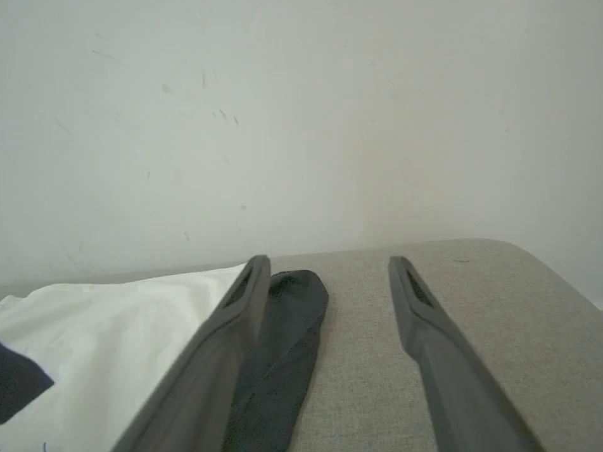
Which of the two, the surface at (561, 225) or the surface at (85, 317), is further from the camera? The surface at (561, 225)
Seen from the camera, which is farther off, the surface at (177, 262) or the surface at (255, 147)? The surface at (177, 262)
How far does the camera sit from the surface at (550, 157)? 50.0 centimeters
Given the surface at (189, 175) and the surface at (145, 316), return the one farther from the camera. The surface at (189, 175)
